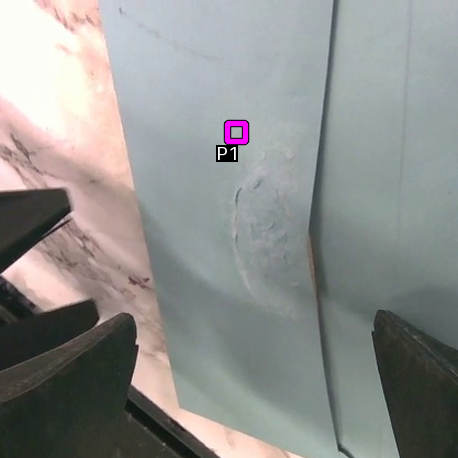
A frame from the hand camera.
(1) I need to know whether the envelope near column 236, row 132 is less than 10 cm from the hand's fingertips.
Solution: Yes
